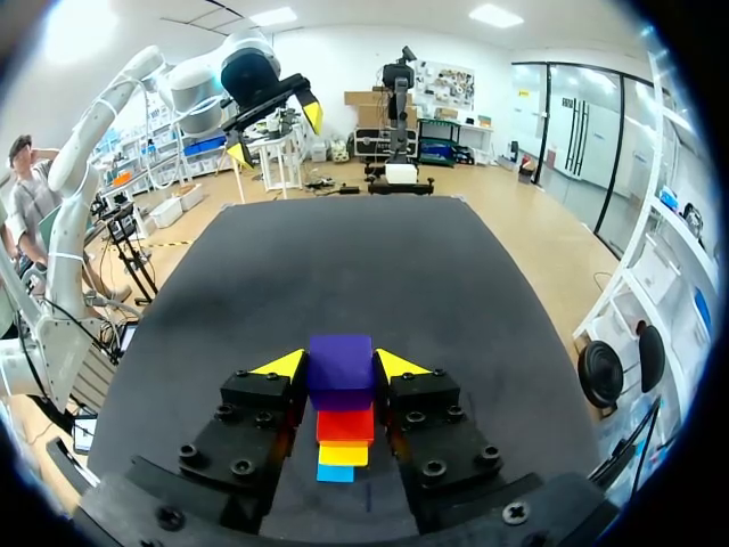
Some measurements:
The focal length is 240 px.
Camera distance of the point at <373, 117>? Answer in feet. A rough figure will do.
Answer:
10
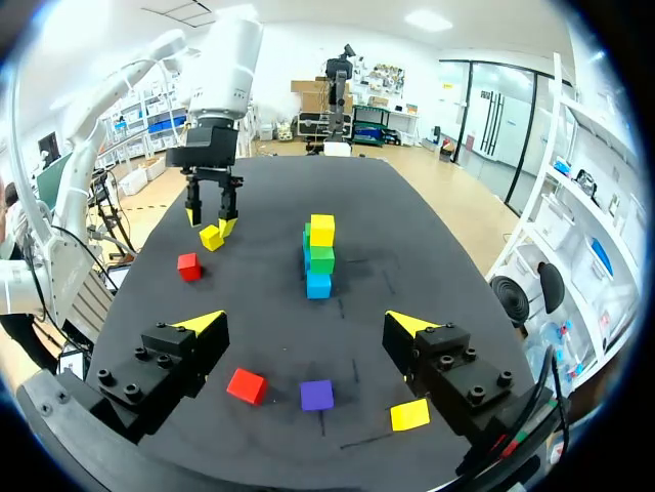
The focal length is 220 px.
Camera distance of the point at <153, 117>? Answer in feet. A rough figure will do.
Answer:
10
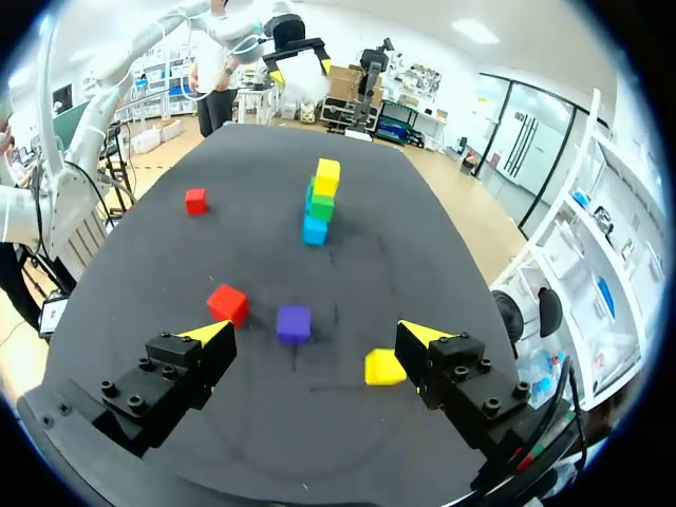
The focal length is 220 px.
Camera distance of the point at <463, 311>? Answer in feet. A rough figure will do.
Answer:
1
